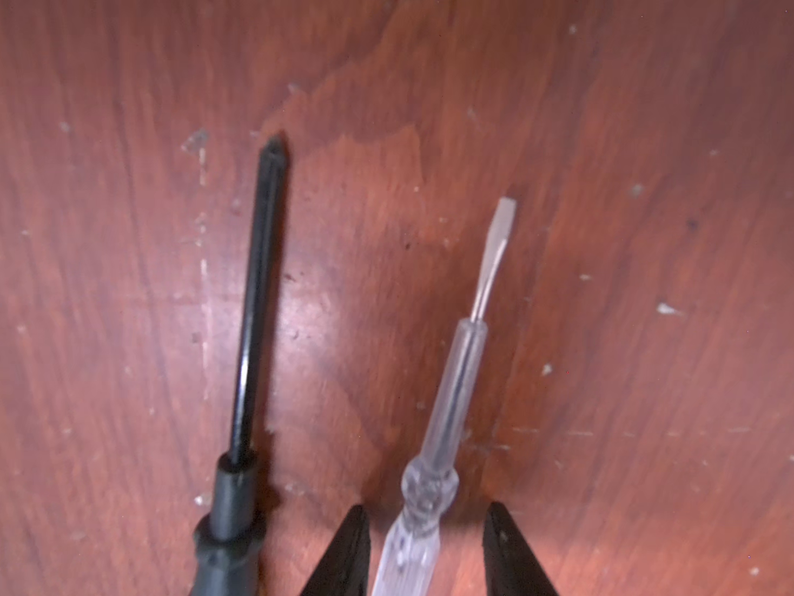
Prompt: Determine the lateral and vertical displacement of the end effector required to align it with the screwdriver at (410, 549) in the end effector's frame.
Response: 0.7 cm to the left and 0.5 cm down

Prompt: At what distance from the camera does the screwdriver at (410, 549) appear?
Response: 9.6 cm

